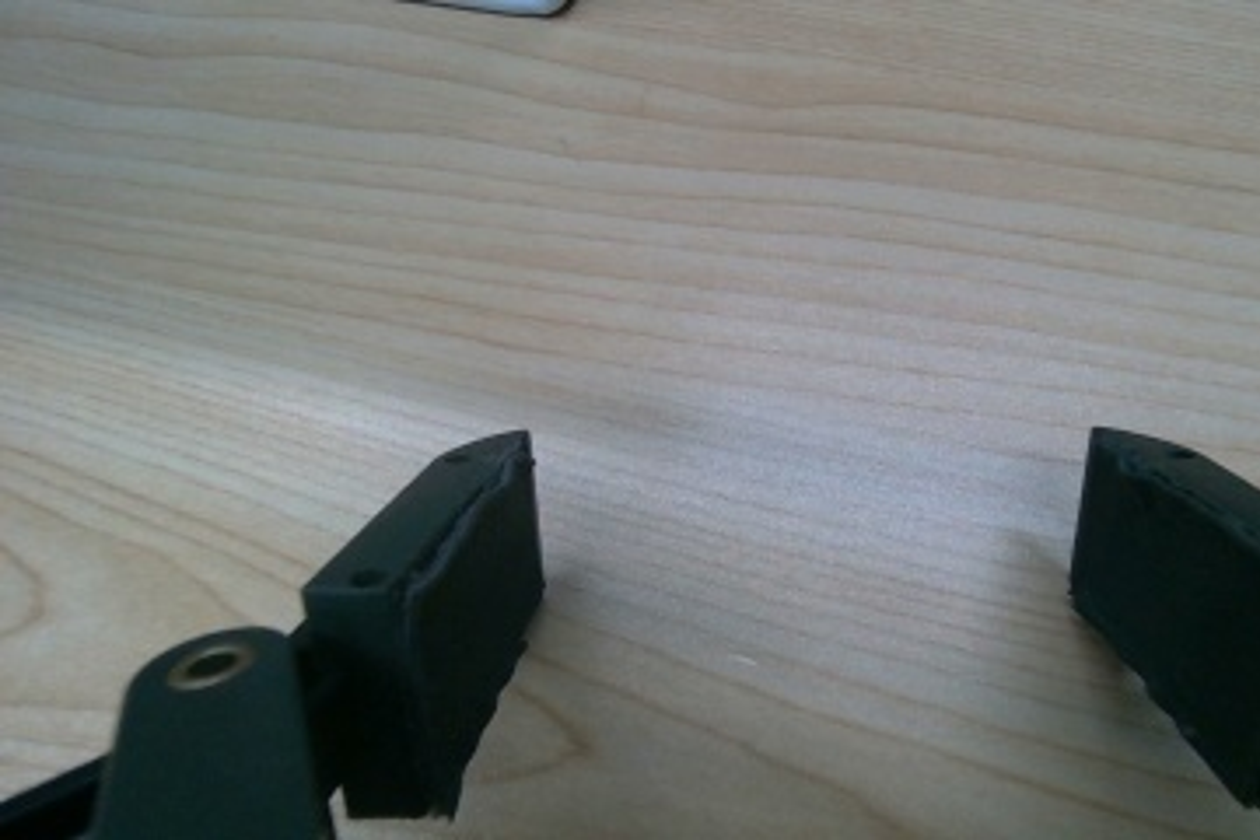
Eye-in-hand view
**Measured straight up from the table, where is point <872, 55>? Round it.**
Its height is 0.00 meters.

